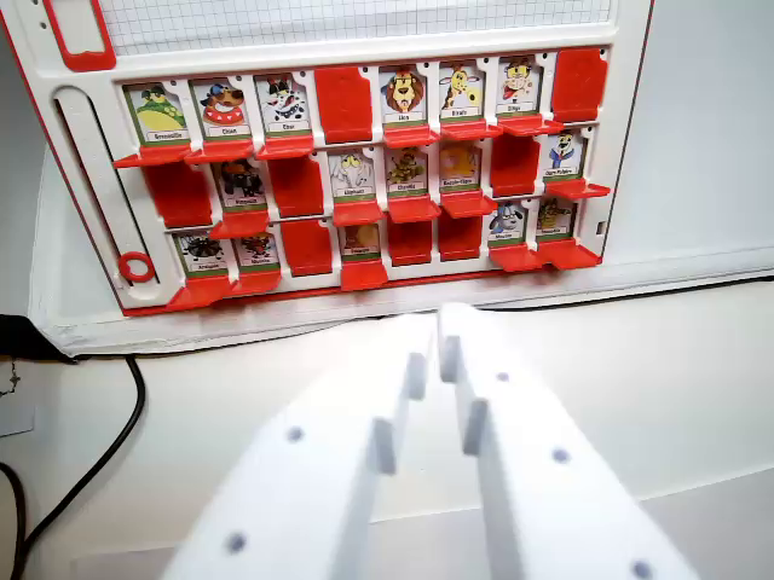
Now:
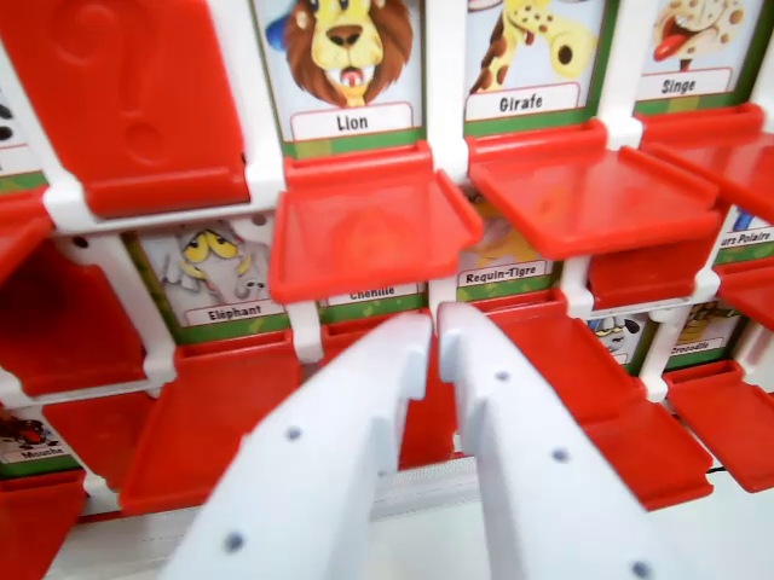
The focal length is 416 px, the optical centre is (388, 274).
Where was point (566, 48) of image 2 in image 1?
[472, 95]
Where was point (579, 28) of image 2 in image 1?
[476, 89]
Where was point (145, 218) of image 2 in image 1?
[339, 144]
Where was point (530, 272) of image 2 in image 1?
[469, 182]
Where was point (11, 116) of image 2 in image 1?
[303, 111]
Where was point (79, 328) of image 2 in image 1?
[305, 187]
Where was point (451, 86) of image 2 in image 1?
[435, 106]
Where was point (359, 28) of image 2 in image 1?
[407, 88]
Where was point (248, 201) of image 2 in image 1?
[371, 139]
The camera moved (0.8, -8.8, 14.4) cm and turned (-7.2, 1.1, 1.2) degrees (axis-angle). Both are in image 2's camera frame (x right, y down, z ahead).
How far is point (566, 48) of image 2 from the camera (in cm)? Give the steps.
Match in image 1: (472, 95)
Lens distortion: small
Without the rotation = (472, 95) rotated by (7.2, -1.1, -1.2) degrees = (464, 28)
Shift in x = 464 − 566 = -102 px
Pixels from centre = 464 − 388 = 76 px
Depth = (focal length × move right − pixels from centre × move ahead) ÷ shift = (416 × 0.8 − 76 × 14.4) ÷ (-102) = (332.8 − 1094.4) ÷ (-102) = -761.6 ÷ (-102) = 7.5 cm
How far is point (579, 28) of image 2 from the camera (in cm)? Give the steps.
Match in image 1: (476, 89)
Lens distortion: small
Without the rotation = (476, 89) rotated by (7.2, -1.1, -1.2) degrees = (469, 21)
Shift in x = 469 − 579 = -110 px
Pixels from centre = 469 − 388 = 81 px
Depth = (focal length × move right − pixels from centre × move ahead) ÷ shift = (416 × 0.8 − 81 × 14.4) ÷ (-110) = (332.8 − 1166.4) ÷ (-110) = -833.6 ÷ (-110) = 7.6 cm
